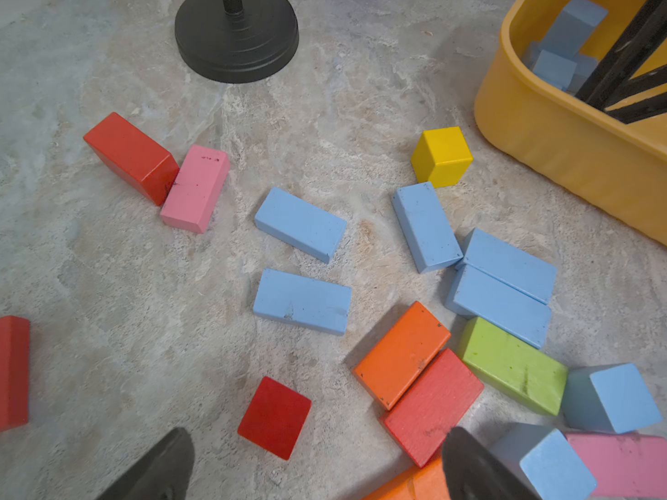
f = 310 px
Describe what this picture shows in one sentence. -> Colourful blocks are scattered over a mottled grey surface, with part of a yellow container at the top right and a round black base at the top.
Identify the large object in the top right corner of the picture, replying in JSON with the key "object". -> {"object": "yellow container"}
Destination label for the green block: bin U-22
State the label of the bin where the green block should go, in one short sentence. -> The green block should go in bin U-22.
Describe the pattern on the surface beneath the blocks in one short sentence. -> It has a mottled grey pattern with brownish patches.
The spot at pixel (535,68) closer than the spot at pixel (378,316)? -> no
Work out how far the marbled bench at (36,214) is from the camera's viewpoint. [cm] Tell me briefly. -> About 20.9 centimeters.
